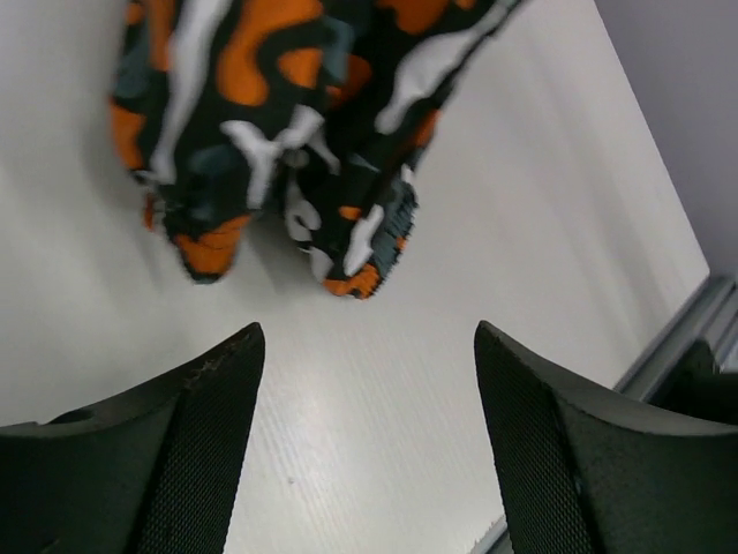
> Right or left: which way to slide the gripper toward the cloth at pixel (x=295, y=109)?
left
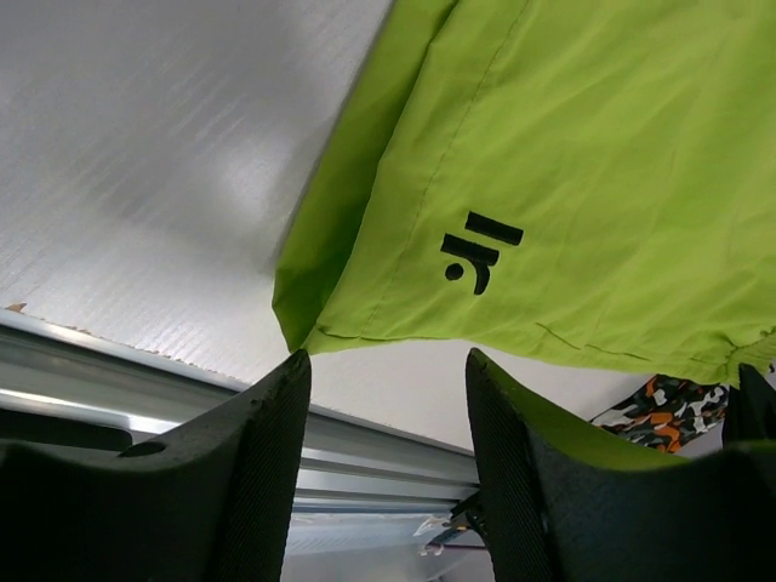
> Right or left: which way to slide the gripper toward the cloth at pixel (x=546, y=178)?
right
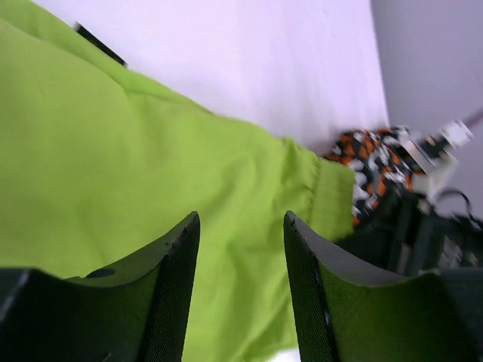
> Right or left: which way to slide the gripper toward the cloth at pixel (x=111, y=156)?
left
